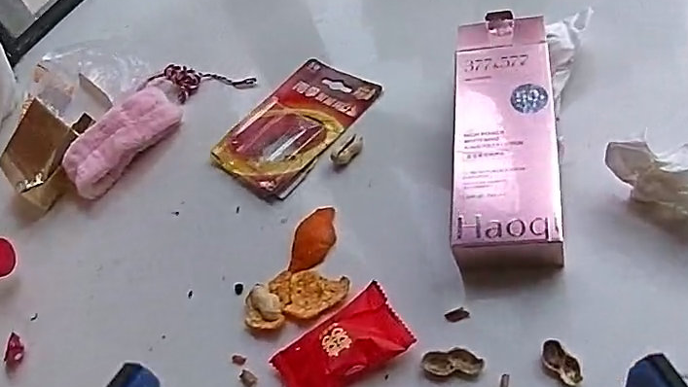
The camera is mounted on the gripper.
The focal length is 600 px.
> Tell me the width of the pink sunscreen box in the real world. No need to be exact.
6 centimetres.
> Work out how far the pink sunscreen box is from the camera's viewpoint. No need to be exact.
32 centimetres.
